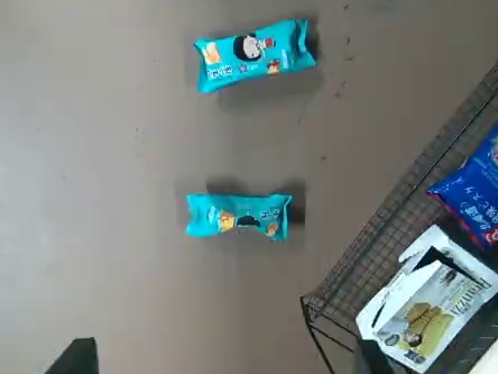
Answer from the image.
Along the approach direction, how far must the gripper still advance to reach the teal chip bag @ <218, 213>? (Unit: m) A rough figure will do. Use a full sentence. Projected onto the approach axis, the distance from the fingertips to the teal chip bag @ <218, 213> comes to 0.33 meters.
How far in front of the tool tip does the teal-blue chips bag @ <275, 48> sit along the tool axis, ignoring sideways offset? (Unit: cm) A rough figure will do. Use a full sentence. The along-axis distance from the fingertips to the teal-blue chips bag @ <275, 48> works out to 32 centimeters.
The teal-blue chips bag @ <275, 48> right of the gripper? Yep
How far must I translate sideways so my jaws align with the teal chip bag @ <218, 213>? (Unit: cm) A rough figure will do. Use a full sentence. The lateral offset of the teal chip bag @ <218, 213> from the gripper fingertips is 3 centimeters to the left.
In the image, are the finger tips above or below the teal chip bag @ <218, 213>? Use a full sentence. The finger tips appear below the teal chip bag @ <218, 213> in the image.
